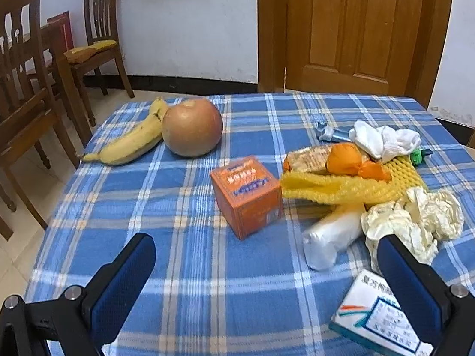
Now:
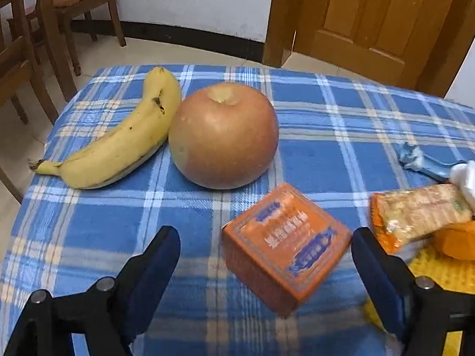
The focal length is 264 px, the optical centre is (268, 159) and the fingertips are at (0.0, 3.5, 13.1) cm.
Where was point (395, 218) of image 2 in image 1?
[297, 162]
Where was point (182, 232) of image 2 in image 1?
[169, 178]
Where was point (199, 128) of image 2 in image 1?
[174, 118]
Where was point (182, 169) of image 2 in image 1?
[169, 144]
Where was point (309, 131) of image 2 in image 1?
[252, 126]
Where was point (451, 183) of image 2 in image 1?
[350, 142]
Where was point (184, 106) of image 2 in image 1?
[168, 110]
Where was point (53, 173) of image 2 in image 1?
[94, 159]
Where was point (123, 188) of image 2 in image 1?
[136, 163]
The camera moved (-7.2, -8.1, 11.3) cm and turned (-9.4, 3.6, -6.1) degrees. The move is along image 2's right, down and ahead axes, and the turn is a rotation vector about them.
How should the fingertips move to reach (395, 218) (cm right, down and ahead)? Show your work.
Same point in image 1: (297, 162)
Lens distortion: too large to triangulate
Depth ≈ 16.3 cm
Right of the camera ≈ 8.7 cm
Down from the camera ≈ 4.0 cm
Offset = (right, down, depth) − fingertips = (8.7, 4.0, 16.3) − (0.0, 3.5, 13.1) = (8.7, 0.5, 3.2) cm
Between the fingers? no
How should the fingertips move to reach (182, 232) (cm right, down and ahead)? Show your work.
Same point in image 1: (169, 178)
Lens distortion: small
Corrected for the turn = (169, 178) rotated by (9.4, -3.6, 6.1) degrees = (150, 123)
Parallax in y = 123 − 232 = -109 px
Pixels from centre = 123 − 159 = -36 px
Depth = (focal length × move down − pixels from centre × move ahead) ÷ parallax = (264 × (-8.1) − (-36) × 11.3) ÷ (-109) = (-2138.4 − (-406.8)) ÷ (-109) = -1731.6 ÷ (-109) = 15.9 cm
Right of the camera ≈ -5.5 cm
Down from the camera ≈ 4.7 cm
Offset = (right, down, depth) − fingertips = (-5.5, 4.7, 15.9) − (0.0, 3.5, 13.1) = (-5.5, 1.2, 2.8) cm
Between the fingers? no
